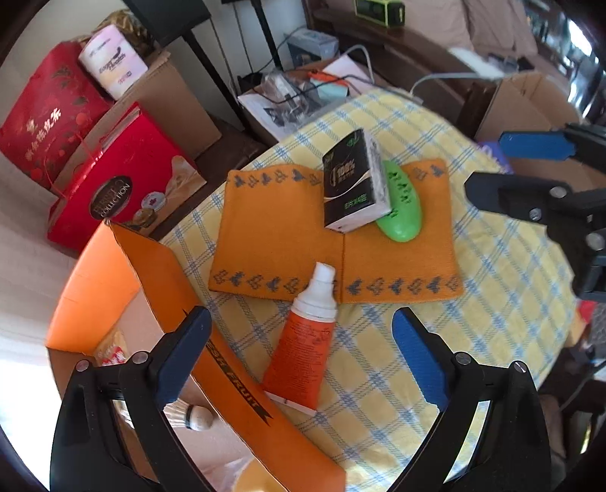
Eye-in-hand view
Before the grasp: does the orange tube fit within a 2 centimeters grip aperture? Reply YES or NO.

NO

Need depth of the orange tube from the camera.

15.7 centimeters

